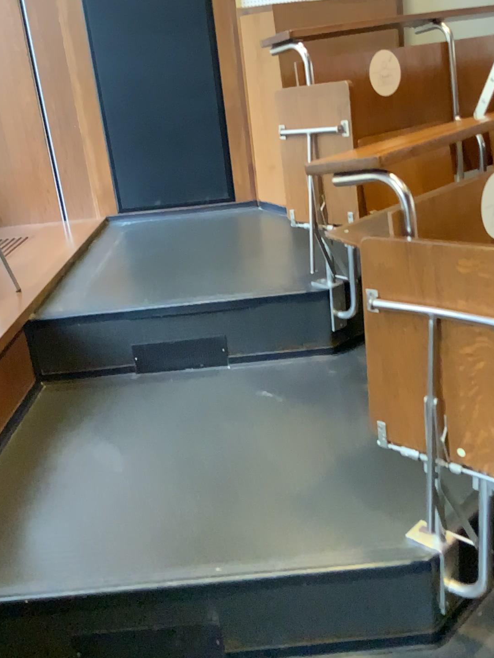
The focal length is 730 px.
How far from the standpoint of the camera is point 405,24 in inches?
130

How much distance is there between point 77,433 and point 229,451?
461mm

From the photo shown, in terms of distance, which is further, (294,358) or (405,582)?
(294,358)

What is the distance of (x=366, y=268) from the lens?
4.28 ft

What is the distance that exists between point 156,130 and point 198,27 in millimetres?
498

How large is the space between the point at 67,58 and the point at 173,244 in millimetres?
1057

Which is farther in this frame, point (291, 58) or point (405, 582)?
point (291, 58)

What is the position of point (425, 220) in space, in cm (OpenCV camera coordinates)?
(34, -21, 139)

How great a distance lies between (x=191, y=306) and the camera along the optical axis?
234 cm

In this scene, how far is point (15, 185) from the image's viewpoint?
11.4ft

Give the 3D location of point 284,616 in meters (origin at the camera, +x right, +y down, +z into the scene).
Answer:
(0.08, 0.58, 1.52)

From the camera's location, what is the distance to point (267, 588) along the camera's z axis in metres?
1.49

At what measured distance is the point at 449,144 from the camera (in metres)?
2.11

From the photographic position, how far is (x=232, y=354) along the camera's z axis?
2.38 meters

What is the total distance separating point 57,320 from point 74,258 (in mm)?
619

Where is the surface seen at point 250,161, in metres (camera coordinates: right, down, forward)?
(0.01, -0.78, 3.36)

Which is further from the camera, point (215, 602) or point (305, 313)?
point (305, 313)

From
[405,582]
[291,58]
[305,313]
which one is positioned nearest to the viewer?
[405,582]

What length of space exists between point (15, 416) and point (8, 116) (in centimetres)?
176

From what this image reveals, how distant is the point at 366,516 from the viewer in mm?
1578

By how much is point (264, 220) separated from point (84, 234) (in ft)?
2.72

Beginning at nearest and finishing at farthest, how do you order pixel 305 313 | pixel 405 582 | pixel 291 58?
pixel 405 582
pixel 291 58
pixel 305 313

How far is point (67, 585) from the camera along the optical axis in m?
1.48
